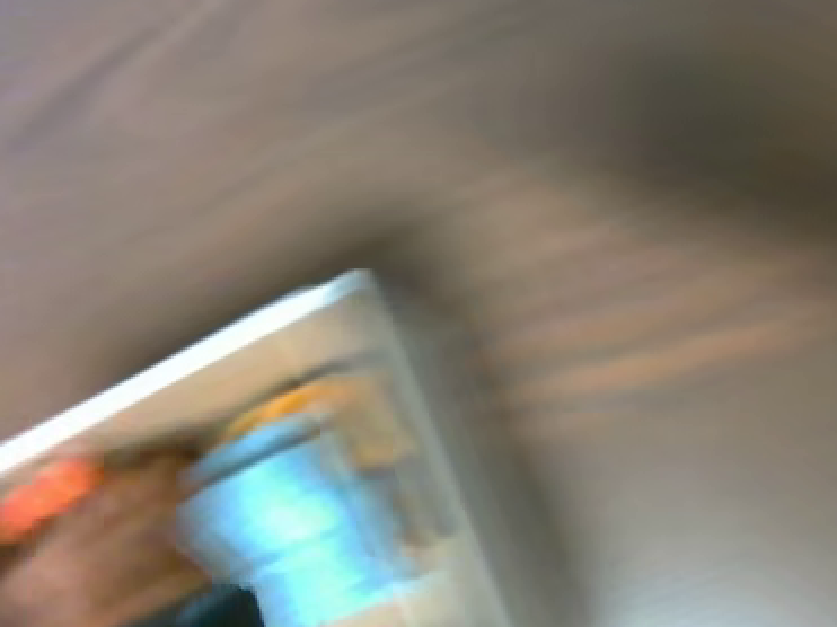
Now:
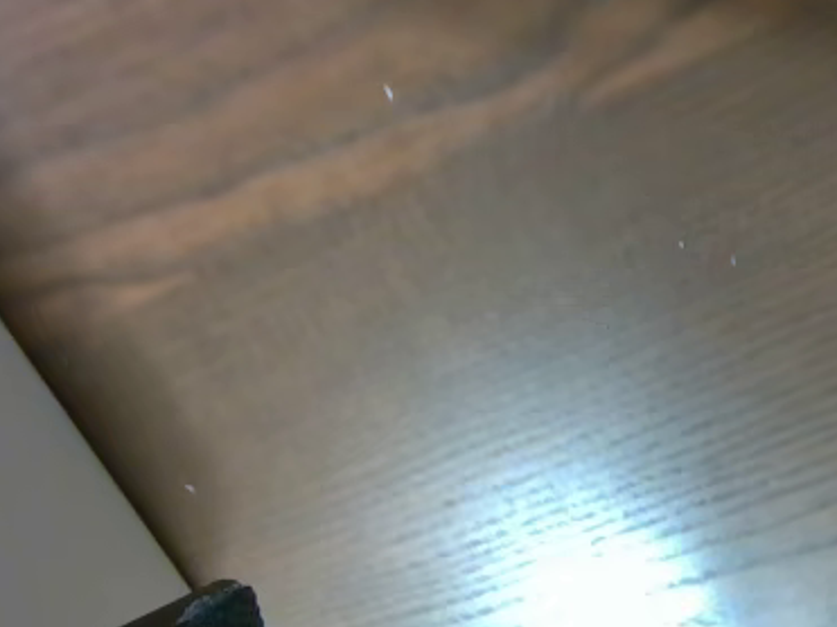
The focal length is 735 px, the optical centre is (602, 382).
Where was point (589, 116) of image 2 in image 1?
out of view
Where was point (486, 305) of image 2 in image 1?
[779, 427]
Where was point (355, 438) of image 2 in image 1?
[676, 531]
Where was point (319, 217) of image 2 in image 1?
[660, 369]
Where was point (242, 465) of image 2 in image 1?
[585, 555]
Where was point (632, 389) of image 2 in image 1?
out of view
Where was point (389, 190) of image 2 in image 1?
[711, 349]
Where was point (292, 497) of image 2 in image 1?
[622, 580]
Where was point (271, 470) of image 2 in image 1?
[608, 558]
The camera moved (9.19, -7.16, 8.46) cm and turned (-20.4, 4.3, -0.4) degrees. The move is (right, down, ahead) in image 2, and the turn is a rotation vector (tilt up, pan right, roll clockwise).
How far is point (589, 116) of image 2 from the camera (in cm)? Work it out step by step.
Match in image 1: out of view, so can't triangulate
Depth ≈ 21.9 cm
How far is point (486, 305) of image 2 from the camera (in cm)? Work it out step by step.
Match in image 1: (779, 427)
Lens distortion: small
With the camera's turn undone = (779, 427) rotated by (20.4, -4.3, 0.4) degrees = (728, 161)
Disparity in x = 728 − 486 = 242 px
Pixels from centre = 728 − 602 = 126 px
Depth = (focal length × move right − pixels from centre × move ahead) / disparity = (735 × 9.19 − 126 × 8.46) / 242 = (6754.65 − 1065.96) / 242 = 5688.69 / 242 = 23.5 cm
